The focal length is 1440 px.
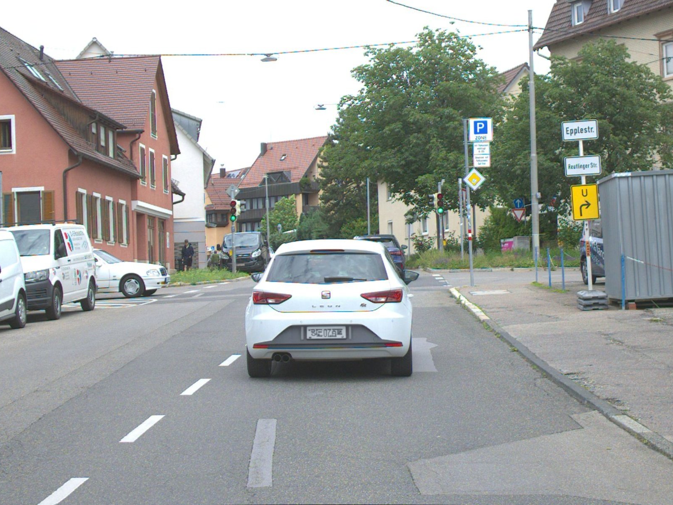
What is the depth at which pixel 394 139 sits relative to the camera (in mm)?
65047

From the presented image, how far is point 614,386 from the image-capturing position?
45.3 feet

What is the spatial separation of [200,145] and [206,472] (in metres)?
68.8

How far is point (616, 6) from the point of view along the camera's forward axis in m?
70.1

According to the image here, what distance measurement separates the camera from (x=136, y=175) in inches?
2232

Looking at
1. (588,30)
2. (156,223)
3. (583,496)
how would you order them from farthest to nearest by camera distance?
(588,30) → (156,223) → (583,496)

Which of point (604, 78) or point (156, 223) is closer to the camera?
point (604, 78)

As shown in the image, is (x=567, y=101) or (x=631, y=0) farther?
(x=631, y=0)

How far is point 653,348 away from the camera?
1738 cm

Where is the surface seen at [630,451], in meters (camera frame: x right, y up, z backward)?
(2.08, -1.40, -10.21)

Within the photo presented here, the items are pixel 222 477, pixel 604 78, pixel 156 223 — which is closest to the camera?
pixel 222 477

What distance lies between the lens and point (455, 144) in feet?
206

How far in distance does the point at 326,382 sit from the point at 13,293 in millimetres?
11399

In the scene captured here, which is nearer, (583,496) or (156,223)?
(583,496)

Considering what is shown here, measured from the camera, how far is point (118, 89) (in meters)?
60.5

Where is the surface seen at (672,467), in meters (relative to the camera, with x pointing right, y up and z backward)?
(2.21, -1.40, -9.46)

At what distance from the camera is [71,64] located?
203 feet

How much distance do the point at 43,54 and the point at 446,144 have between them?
17568 millimetres

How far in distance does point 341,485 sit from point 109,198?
4455 cm

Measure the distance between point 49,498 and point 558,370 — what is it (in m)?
8.08

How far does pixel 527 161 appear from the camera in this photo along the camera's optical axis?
2113 inches

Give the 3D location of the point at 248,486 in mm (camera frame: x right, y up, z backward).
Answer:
(-540, -1426, -8843)

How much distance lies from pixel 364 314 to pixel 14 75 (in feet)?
122
